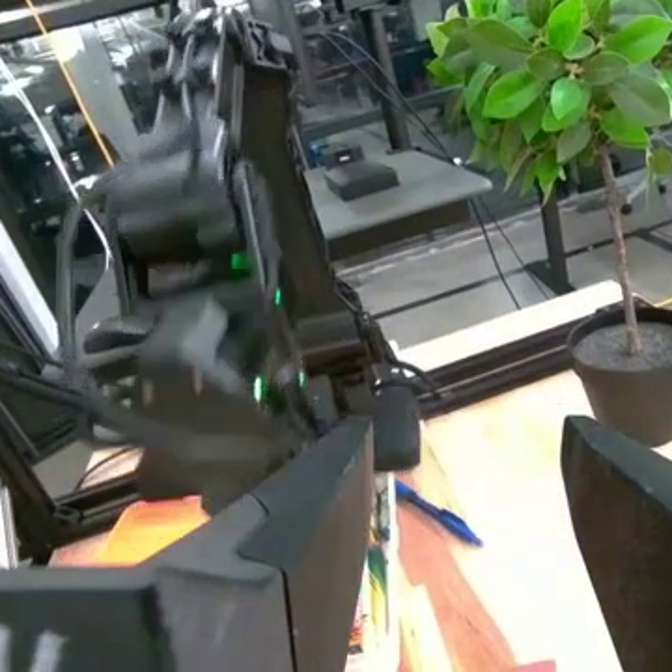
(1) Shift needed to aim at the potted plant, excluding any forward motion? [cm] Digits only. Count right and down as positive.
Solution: +8.9, -7.5
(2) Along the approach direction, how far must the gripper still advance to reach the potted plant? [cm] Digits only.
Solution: 31.8
